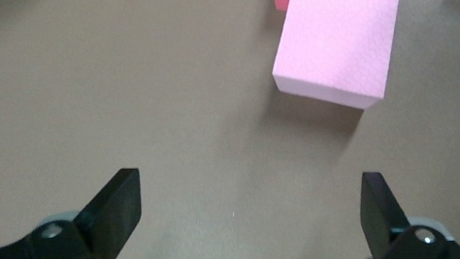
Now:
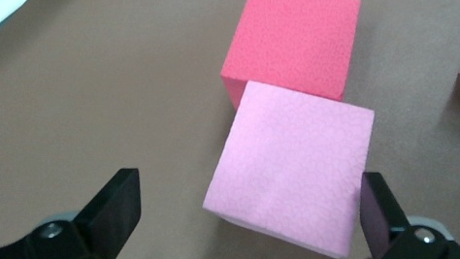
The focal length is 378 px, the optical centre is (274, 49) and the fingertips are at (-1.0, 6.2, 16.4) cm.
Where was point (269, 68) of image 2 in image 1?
out of view
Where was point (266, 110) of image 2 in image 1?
out of view
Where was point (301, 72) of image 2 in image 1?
out of view
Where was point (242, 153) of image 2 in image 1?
[297, 33]
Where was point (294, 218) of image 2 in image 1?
[342, 76]
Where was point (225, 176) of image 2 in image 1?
[286, 51]
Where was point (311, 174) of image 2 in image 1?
[352, 44]
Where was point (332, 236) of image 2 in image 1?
[371, 85]
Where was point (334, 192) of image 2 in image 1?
[371, 56]
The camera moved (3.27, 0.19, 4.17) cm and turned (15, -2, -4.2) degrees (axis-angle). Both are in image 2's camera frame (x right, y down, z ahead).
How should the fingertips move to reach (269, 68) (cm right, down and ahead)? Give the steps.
Same point in image 1: out of view, so can't triangulate
Estimated depth ≈ 18.6 cm
Right of the camera = (x − centre x) × depth ÷ focal length = (269 − 274) × 18.6 ÷ 378 = -0.2 cm
Down from the camera = (y − centre y) × depth ÷ focal length = (68 − 49) × 18.6 ÷ 378 = 0.9 cm
Offset = (right, down, depth) − fingertips = (-0.2, 0.9, 18.6) − (-1.0, 6.2, 16.4) = (0.8, -5.3, 2.2) cm
Between the fingers? no
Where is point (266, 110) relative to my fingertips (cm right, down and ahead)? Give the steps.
Same point in image 1: out of view, so can't triangulate
Estimated depth ≈ 17.3 cm
Right of the camera = (x − centre x) × depth ÷ focal length = (266 − 274) × 17.3 ÷ 378 = -0.4 cm
Down from the camera = (y − centre y) × depth ÷ focal length = (110 − 49) × 17.3 ÷ 378 = 2.8 cm
Offset = (right, down, depth) − fingertips = (-0.4, 2.8, 17.3) − (-1.0, 6.2, 16.4) = (0.6, -3.4, 0.9) cm
Between the fingers? no
